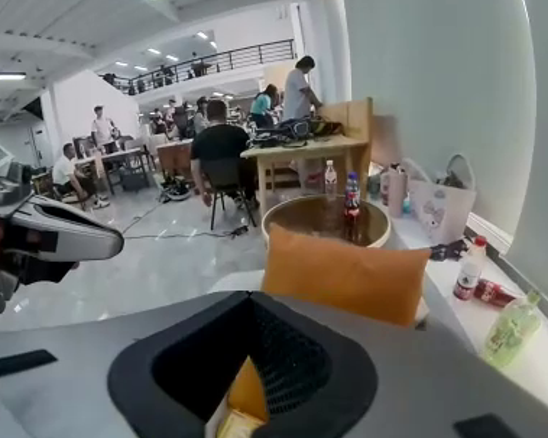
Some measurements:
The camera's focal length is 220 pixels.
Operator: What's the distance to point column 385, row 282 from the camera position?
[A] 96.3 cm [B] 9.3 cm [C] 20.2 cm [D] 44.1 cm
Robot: D
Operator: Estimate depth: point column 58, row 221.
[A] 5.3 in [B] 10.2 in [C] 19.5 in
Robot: A
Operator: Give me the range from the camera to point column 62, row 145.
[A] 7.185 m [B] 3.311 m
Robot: B
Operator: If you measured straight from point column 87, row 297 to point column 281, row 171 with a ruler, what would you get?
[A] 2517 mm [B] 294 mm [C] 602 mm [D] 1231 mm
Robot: A
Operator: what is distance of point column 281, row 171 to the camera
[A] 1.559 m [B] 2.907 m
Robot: B
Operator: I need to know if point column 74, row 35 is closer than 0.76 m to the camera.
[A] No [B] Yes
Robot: A
